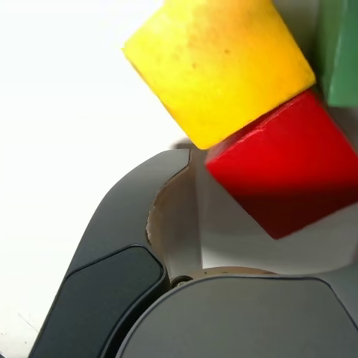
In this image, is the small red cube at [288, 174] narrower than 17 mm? no
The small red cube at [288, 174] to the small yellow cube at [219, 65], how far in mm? 42
